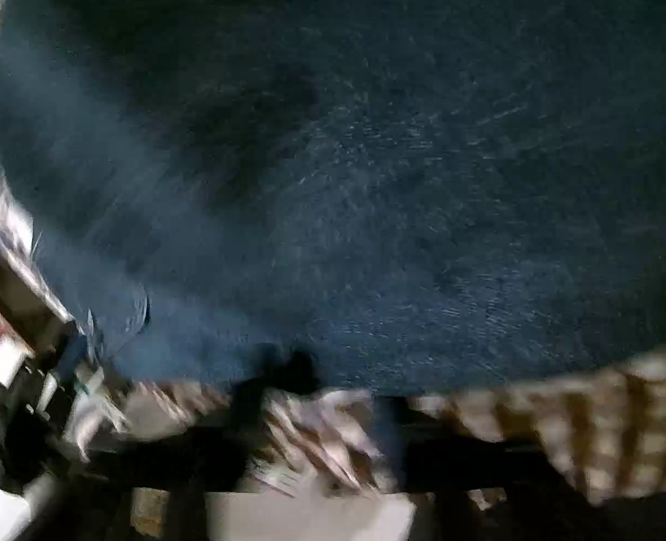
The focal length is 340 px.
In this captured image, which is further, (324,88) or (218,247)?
(218,247)

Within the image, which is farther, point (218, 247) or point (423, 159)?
point (218, 247)

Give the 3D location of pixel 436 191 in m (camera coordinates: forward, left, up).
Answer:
(0.064, -0.021, 0.016)

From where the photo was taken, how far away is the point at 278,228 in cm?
8.3

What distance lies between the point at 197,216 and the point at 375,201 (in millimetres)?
53

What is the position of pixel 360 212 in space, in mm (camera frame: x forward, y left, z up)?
(72, -6, 13)

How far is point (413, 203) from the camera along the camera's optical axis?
6.7 cm

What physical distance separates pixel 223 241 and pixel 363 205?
0.043 m

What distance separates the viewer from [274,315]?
3.89 inches

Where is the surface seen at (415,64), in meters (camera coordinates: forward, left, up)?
(0.052, -0.016, 0.037)

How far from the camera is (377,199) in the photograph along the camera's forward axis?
69 millimetres

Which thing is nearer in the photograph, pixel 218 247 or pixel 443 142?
pixel 443 142

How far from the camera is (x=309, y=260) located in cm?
8.4

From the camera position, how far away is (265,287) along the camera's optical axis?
95mm

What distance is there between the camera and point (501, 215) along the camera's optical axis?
0.197 feet

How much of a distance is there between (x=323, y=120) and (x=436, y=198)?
0.028 m

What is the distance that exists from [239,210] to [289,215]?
0.049ft

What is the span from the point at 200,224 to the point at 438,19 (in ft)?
0.263

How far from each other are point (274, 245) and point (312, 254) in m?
0.011

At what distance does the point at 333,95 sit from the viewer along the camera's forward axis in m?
0.061

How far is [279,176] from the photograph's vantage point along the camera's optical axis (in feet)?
0.248
